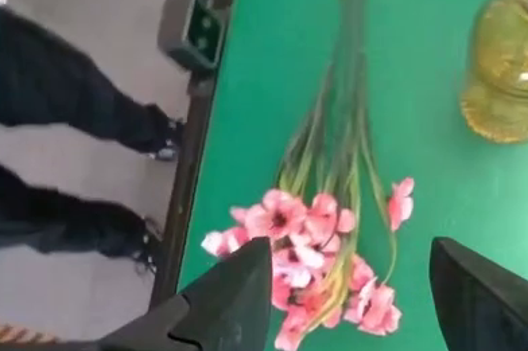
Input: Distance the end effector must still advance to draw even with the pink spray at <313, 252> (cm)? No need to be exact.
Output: For the fingertips to be even with the pink spray at <313, 252>, the arm must advance 13 cm.
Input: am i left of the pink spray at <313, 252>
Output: No
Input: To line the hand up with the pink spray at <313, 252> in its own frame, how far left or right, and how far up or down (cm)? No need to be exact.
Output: The sideways and vertical offset from the gripper's axis to the pink spray at <313, 252> is 1 cm to the left and 7 cm down.
